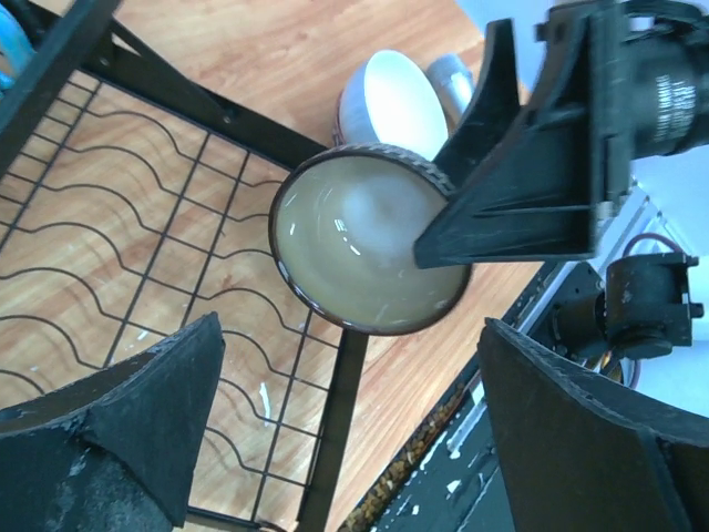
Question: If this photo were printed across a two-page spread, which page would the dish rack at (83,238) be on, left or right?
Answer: left

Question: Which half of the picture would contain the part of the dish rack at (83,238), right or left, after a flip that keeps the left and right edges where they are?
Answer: left

